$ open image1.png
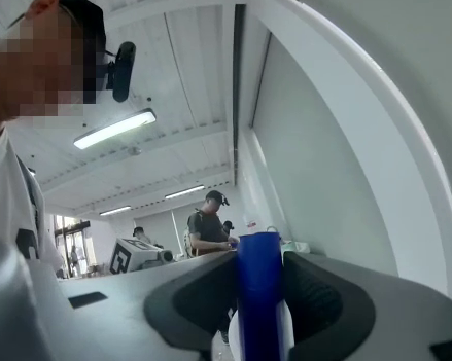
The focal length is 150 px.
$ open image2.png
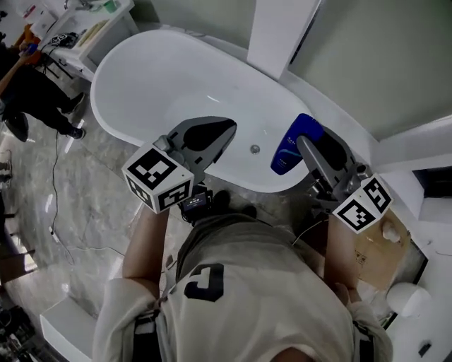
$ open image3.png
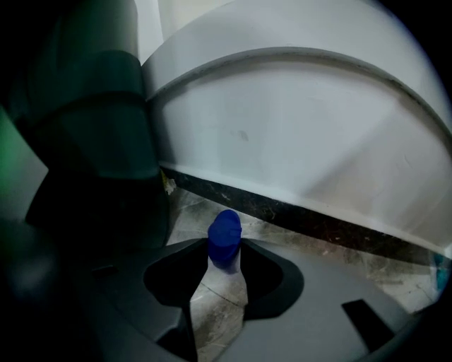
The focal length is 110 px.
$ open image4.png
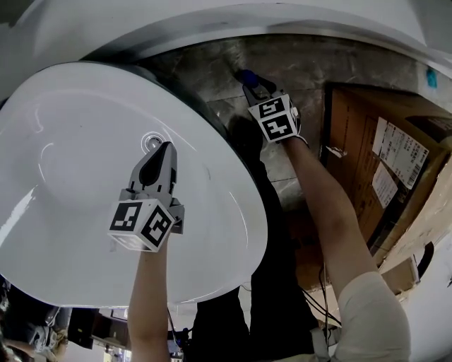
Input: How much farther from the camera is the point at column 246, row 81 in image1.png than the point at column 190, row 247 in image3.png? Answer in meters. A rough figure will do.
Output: 1.4 meters
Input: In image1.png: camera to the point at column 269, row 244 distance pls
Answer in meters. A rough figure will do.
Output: 0.1 meters
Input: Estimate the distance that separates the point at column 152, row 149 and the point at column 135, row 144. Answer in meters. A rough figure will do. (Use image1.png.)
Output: 0.3 meters
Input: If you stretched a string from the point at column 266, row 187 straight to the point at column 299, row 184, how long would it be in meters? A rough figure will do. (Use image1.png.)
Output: 0.7 meters
